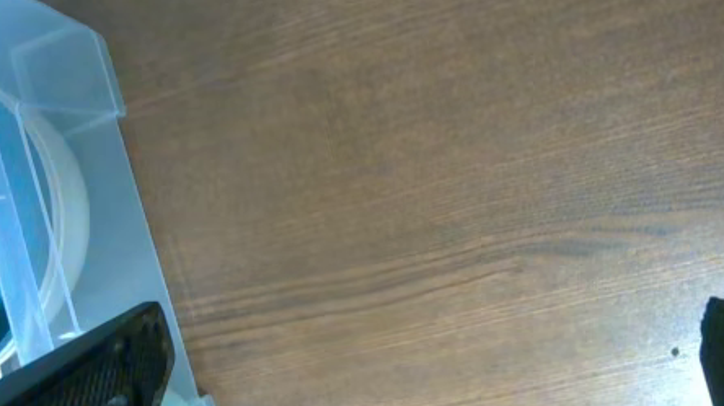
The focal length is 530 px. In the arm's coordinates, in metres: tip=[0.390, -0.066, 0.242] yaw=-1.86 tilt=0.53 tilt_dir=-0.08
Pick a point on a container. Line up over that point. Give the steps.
Container: pixel (17, 59)
Spot straight below the gripper: (471, 225)
Gap right in the picture ≈ -0.253 m
Gap up in the picture ≈ 0.094 m
Picture right, in the arm's axes = (cos(yaw), sin(yaw)) = (cos(-1.86), sin(-1.86)) = (-0.285, -0.958)
Picture up, in the arm's axes = (-sin(yaw), cos(yaw)) = (0.958, -0.285)
Move = gap right * picture right + gap up * picture up = -0.253 * (-0.285, -0.958) + 0.094 * (0.958, -0.285) = (0.162, 0.216) m
Goal = tip + move = (0.390, -0.066) + (0.162, 0.216) = (0.552, 0.150) m
Length of the move = sqrt(0.162^2 + 0.216^2) = 0.270 m
Already lined up (within 0.02 m)? 0.270 >= 0.02, so no
